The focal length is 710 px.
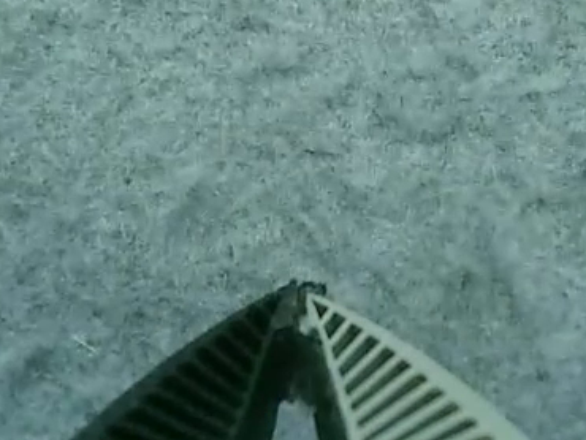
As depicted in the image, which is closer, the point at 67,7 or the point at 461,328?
the point at 461,328

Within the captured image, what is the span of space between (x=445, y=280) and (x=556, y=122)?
5.0 centimetres

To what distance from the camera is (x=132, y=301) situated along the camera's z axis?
0.550 feet

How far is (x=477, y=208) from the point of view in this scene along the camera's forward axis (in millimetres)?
169

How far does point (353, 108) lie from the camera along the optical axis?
0.179 m

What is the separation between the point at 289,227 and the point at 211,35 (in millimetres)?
57

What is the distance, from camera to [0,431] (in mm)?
161

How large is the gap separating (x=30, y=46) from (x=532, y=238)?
0.136 m

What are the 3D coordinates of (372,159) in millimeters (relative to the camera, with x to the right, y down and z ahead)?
(20, -15, 174)

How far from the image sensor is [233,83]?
183 millimetres

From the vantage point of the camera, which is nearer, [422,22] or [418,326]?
[418,326]

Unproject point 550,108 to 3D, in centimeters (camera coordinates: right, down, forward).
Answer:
(6.5, -2.8, 17.6)

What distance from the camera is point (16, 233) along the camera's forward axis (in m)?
0.174

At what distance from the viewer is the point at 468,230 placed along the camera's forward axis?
168mm

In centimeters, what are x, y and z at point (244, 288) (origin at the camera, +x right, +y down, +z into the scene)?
(-1.1, 1.6, 16.7)

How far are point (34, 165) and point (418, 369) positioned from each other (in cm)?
11.7

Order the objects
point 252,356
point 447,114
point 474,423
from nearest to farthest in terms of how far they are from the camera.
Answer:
1. point 474,423
2. point 252,356
3. point 447,114

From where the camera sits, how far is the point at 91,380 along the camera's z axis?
0.535 feet

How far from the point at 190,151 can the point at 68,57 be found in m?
0.042

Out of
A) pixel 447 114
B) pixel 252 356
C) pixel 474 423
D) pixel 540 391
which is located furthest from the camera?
pixel 447 114

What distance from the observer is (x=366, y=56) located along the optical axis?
18.3 centimetres

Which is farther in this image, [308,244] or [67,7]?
[67,7]
